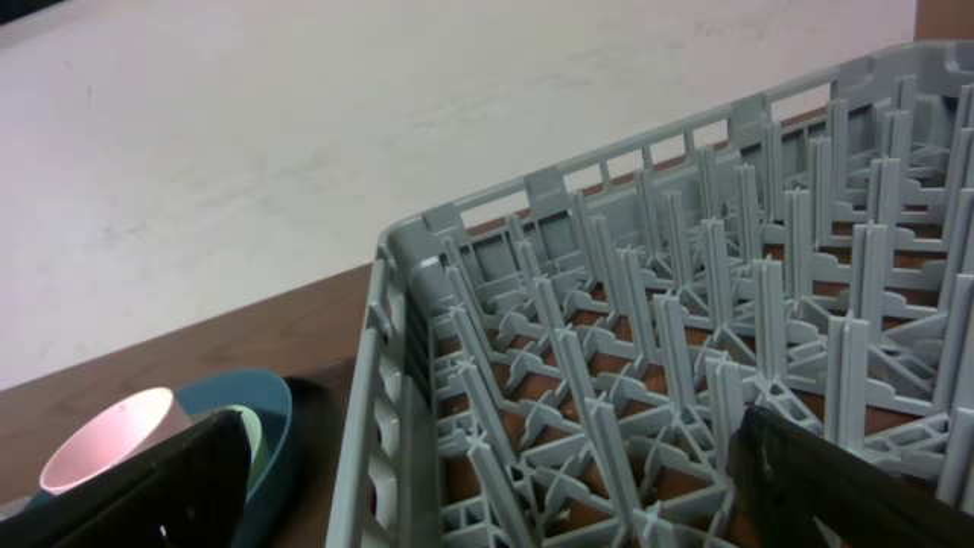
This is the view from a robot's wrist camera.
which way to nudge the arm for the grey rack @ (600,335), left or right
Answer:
right
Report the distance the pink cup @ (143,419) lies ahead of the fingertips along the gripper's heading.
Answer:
17.8 cm
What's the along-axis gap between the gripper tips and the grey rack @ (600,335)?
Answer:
22.5 cm
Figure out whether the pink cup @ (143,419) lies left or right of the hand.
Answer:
left
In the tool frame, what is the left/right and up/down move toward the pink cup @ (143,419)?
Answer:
22.3 cm to the left; 14.9 cm down
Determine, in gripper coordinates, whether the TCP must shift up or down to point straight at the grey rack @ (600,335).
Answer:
down
